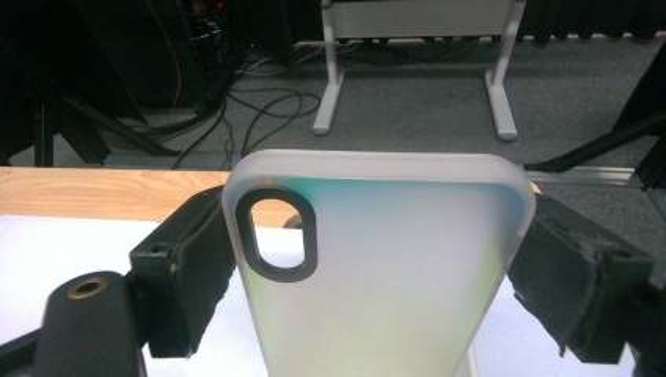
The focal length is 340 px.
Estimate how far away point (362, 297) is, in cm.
8.8
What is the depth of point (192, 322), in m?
0.07
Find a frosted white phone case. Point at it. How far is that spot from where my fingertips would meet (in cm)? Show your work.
Where the fingertips would meet: pixel (359, 207), depth ≈ 11.2 cm
Frosted white phone case: pixel (417, 217), depth ≈ 7.3 cm
Forward = object depth - fingertip depth = 7.3 - 11.2 = -3.9 cm
Right of the fingertips ≈ 0.9 cm
Down from the fingertips ≈ 0.0 cm
Straight-line distance = √(forward² + right² + down²) = √((-3.9)² + 0.9² + 0.0²) = 4.0 cm
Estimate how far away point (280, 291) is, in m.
0.09
